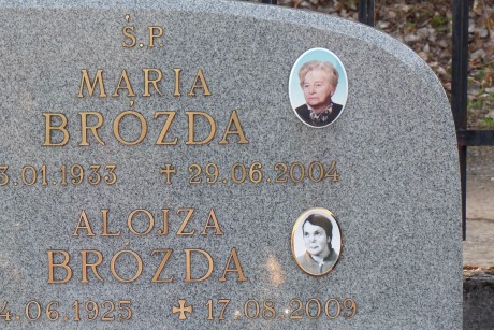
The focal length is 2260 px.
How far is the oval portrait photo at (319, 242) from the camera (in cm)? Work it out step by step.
Edges: (316, 207), (316, 276)
Physical size ≈ 10.6 cm
Size in the image = 276 − 207 = 69 px
Depth = focal length × physical size / size in the image = 2260 × 10.6 / 69 = 347.2 cm
